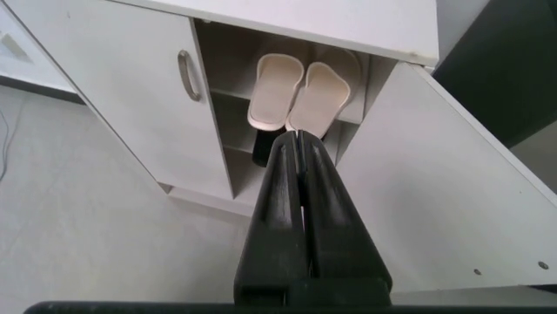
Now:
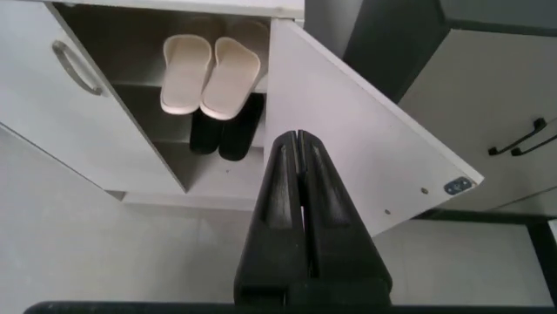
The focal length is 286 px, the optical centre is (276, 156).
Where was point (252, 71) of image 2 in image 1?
[340, 98]
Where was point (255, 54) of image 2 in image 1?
[346, 82]
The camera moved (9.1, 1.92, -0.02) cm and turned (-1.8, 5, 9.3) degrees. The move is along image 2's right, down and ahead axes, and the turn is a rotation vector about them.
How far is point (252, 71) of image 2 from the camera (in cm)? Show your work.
Same point in image 1: (340, 98)
Lens distortion: small
Without the rotation = (340, 98) rotated by (1.8, -5, -9.3) degrees = (304, 82)
Shift in x = 304 - 252 = 52 px
Pixels from centre = 304 - 276 = 28 px
Depth = (focal length · move right - pixels from centre · move ahead) / shift = (286 · 9.1 - 28 · (-0.02)) / 52 = (2602.6 - (-0.56)) / 52 = 2603.16 / 52 = 50.1 cm
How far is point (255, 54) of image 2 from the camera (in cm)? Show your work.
Same point in image 1: (346, 82)
Lens distortion: small
Without the rotation = (346, 82) rotated by (1.8, -5, -9.3) degrees = (307, 65)
Shift in x = 307 - 255 = 52 px
Pixels from centre = 307 - 276 = 31 px
Depth = (focal length · move right - pixels from centre · move ahead) / shift = (286 · 9.1 - 31 · (-0.02)) / 52 = (2602.6 - (-0.62)) / 52 = 2603.22 / 52 = 50.1 cm
